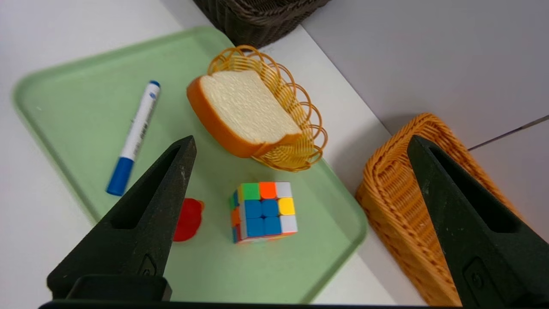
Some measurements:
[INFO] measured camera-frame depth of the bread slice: 28.6 centimetres
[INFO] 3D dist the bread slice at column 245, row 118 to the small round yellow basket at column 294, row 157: 10.3 centimetres
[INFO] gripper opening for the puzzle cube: 7.1 centimetres
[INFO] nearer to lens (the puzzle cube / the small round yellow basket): the puzzle cube
